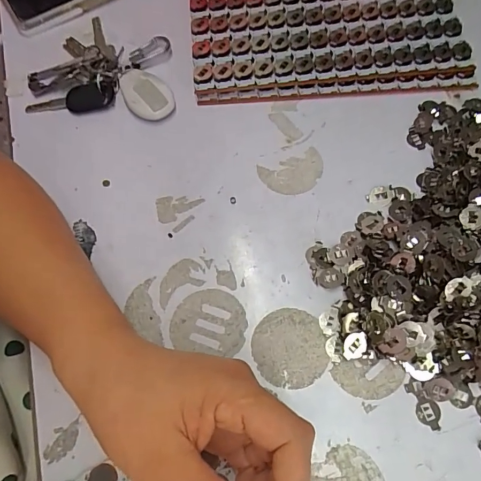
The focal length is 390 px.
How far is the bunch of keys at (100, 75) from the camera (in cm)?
36.3
